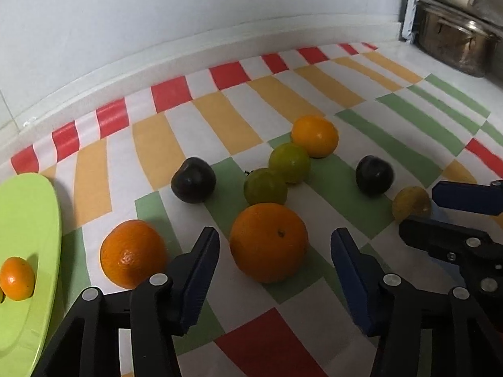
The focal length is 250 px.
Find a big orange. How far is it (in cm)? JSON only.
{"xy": [269, 238], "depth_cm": 11.1}
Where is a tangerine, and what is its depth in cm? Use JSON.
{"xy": [314, 133], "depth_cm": 17.8}
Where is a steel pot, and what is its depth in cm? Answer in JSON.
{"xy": [457, 40], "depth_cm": 33.8}
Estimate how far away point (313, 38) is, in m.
0.342
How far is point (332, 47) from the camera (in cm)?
35.7
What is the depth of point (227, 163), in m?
0.190
